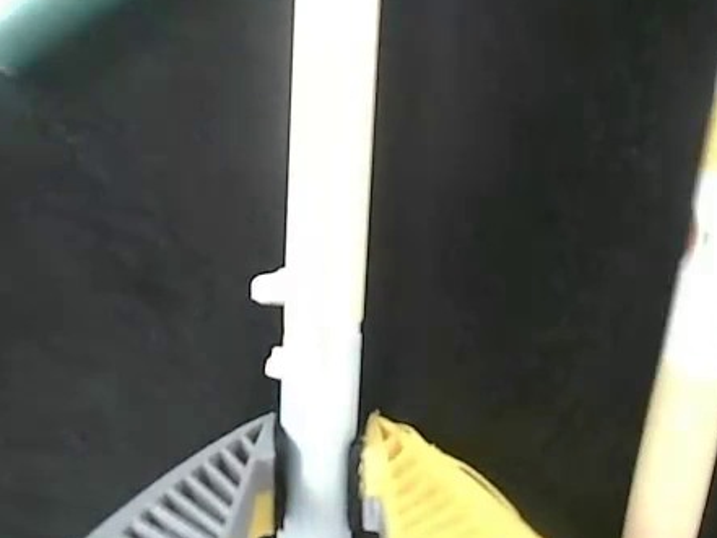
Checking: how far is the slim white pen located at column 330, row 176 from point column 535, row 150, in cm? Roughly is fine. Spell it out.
Four centimetres
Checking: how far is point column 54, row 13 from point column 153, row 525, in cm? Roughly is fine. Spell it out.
Nine centimetres
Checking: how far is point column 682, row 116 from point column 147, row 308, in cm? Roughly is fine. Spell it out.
Ten centimetres
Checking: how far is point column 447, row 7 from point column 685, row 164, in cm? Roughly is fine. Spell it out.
Five centimetres
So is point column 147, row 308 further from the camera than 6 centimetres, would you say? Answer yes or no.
Yes
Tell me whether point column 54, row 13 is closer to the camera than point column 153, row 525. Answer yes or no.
No
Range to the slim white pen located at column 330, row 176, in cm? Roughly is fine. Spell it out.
Twelve centimetres
